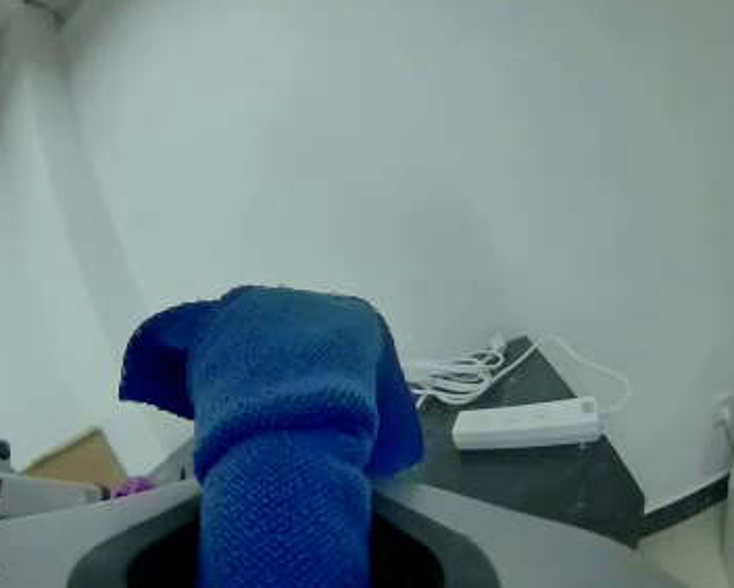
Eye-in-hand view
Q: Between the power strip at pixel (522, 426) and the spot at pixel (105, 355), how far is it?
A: ~144.5 centimetres
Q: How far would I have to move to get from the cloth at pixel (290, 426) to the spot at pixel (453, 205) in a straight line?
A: Estimated: 104.2 centimetres.
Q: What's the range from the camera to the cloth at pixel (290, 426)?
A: Roughly 7.2 centimetres.
